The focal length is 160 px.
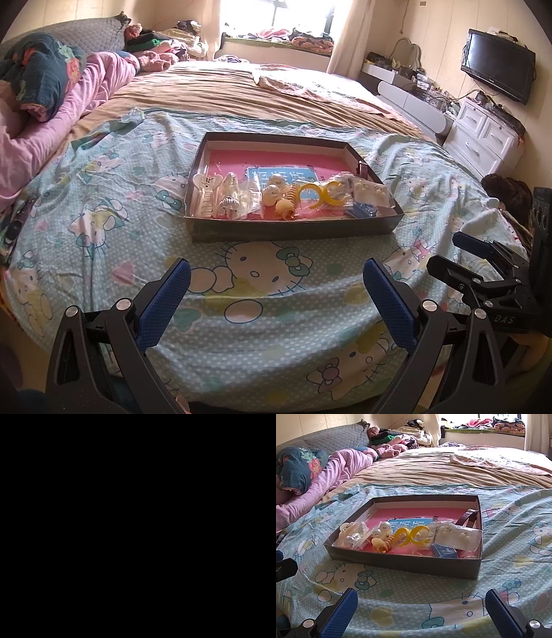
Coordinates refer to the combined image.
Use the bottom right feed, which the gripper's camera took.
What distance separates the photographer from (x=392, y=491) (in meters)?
0.592

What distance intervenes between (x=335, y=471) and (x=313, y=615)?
0.920m

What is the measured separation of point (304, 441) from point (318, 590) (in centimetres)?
172.9

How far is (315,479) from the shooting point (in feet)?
2.373

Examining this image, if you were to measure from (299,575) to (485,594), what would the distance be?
37.5cm

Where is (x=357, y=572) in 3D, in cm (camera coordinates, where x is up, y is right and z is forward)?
(-8.1, -10.1, 26.2)

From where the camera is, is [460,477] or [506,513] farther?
[460,477]

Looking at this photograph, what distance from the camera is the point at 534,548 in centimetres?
22.8

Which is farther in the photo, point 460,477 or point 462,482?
point 460,477

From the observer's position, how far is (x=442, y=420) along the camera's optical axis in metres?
2.469

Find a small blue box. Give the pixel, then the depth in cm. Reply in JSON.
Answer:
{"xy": [445, 551], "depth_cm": 23.4}

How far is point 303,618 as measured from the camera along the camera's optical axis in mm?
183

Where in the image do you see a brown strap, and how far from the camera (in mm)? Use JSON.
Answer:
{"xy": [470, 516], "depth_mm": 283}

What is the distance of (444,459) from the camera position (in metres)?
1.008

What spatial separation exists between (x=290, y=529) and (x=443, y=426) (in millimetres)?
2806

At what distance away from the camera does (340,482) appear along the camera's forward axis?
0.973m

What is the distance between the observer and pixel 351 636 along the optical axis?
0.479 ft

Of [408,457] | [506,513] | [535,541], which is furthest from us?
[408,457]

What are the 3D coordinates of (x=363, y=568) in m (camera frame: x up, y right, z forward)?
(-0.075, -0.092, 0.269)
